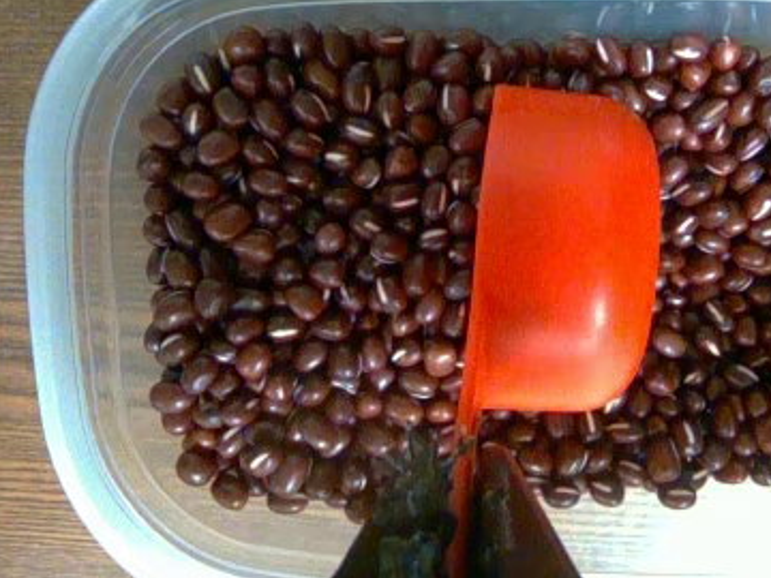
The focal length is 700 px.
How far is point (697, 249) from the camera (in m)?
0.136
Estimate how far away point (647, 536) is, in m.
0.187
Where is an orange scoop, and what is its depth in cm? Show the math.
Position in the image: (568, 227)
Endpoints: (551, 409), (582, 94)
Size in pixels = √((582 - 551)² + (409 - 94)²) = 317 px
Real size ≈ 5.2 cm
Depth = focal length · real size / size in pixels = 700 · 5.2 / 317 = 11.5 cm
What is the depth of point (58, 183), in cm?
11.4
